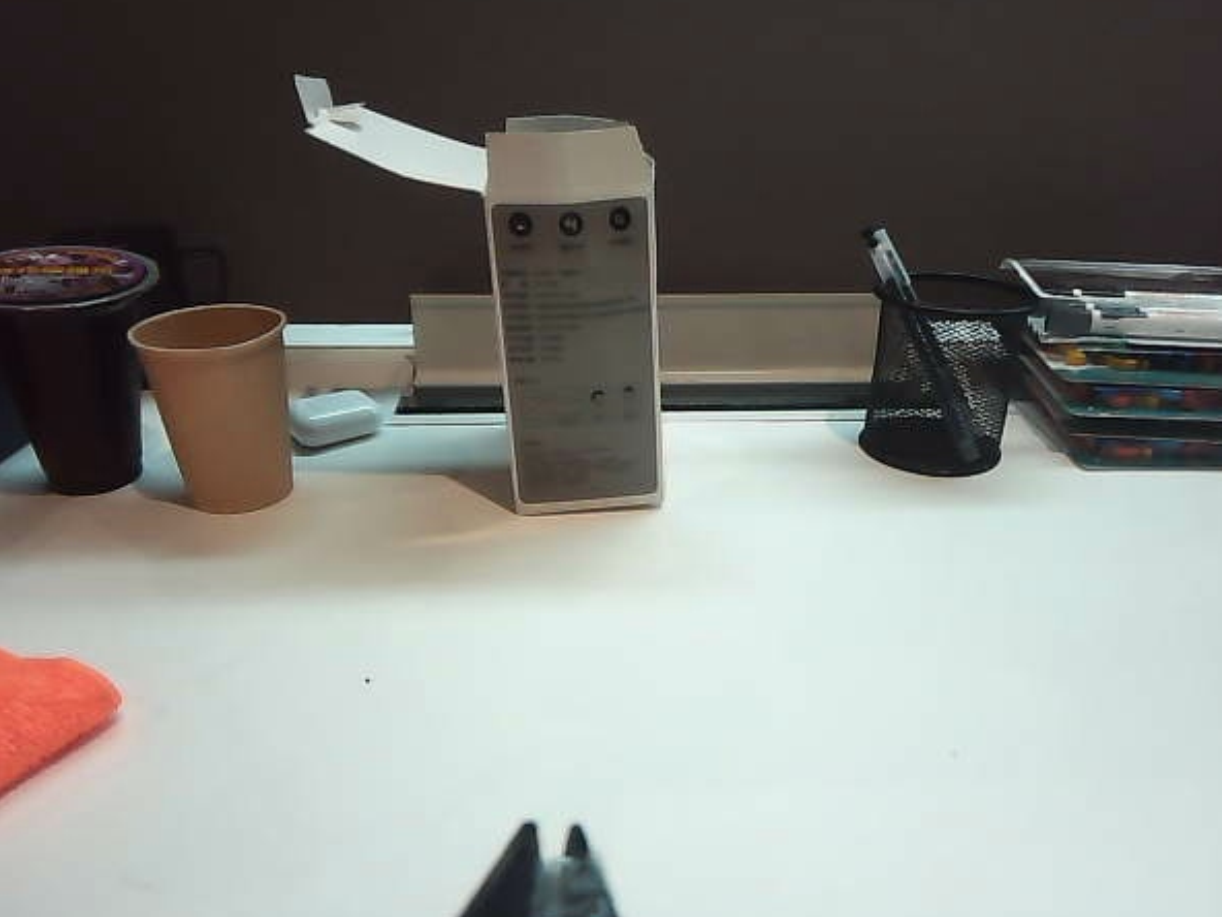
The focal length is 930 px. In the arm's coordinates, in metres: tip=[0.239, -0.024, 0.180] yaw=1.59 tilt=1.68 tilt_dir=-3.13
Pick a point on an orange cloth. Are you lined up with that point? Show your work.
Orange cloth: pixel (25, 709)
Spot straight below the gripper: below the picture
Error right in the picture ~ -0.209 m
Error up in the picture ~ 0.199 m
Picture right, in the arm's axes = (cos(yaw), sin(yaw)) = (cos(1.59), sin(1.59)) = (-0.019, 1.000)
Picture up, in the arm's axes = (-sin(yaw), cos(yaw)) = (-1.000, -0.019)
Move = error right * picture right + error up * picture up = -0.209 * (-0.019, 1.000) + 0.199 * (-1.000, -0.019) = (-0.195, -0.213) m
Goal = tip + move = (0.239, -0.024) + (-0.195, -0.213) = (0.044, -0.237) m
Distance to move = sqrt((-0.195)**2 + (-0.213)**2) = 0.289 m
Lined up (within 0.02 m)? 0.289 >= 0.02, so no
